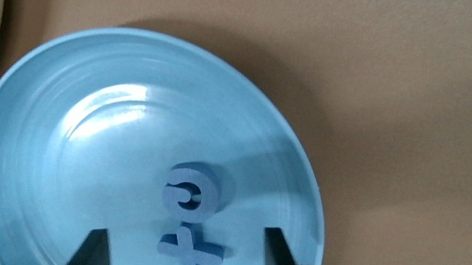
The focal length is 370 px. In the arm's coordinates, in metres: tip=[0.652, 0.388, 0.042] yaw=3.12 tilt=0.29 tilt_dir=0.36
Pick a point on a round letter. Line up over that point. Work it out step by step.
Round letter: pixel (189, 190)
Going straight down, the gripper lands at: (205, 209)
Gap right in the picture ≈ -0.008 m
Gap up in the picture ≈ 0.010 m
Picture right, in the arm's axes = (cos(yaw), sin(yaw)) = (cos(3.12), sin(3.12)) = (-1.000, 0.022)
Picture up, in the arm's axes = (-sin(yaw), cos(yaw)) = (-0.022, -1.000)
Move = gap right × picture right + gap up × picture up = -0.008 × (-1.000, 0.022) + 0.010 × (-0.022, -1.000) = (0.008, -0.010) m
Goal = tip + move = (0.652, 0.388) + (0.008, -0.010) = (0.660, 0.378) m
Distance to move = √(0.008² + (-0.010)²) = 0.013 m
Already lined up (within 0.02 m)? 0.013 < 0.02, so yes
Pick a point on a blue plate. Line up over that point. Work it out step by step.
Blue plate: pixel (76, 164)
Going straight down, the gripper lands at: (205, 209)
Gap right in the picture ≈ -0.081 m
Gap up in the picture ≈ 0.014 m
Picture right, in the arm's axes = (cos(yaw), sin(yaw)) = (cos(3.12), sin(3.12)) = (-1.000, 0.022)
Picture up, in the arm's axes = (-sin(yaw), cos(yaw)) = (-0.022, -1.000)
Move = gap right × picture right + gap up × picture up = -0.081 × (-1.000, 0.022) + 0.014 × (-0.022, -1.000) = (0.081, -0.016) m
Goal = tip + move = (0.652, 0.388) + (0.081, -0.016) = (0.733, 0.372) m
Distance to move = √(0.081² + (-0.016)²) = 0.083 m
Already lined up (within 0.02 m)? 0.083 ≥ 0.02, so no
